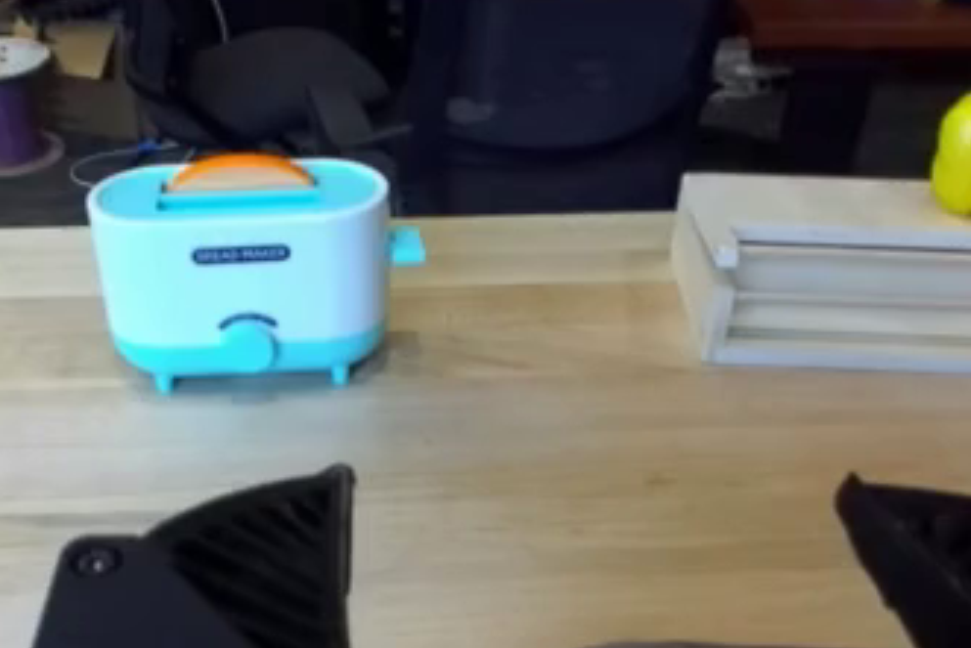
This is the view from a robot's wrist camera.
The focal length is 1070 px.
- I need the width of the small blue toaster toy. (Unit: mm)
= 98
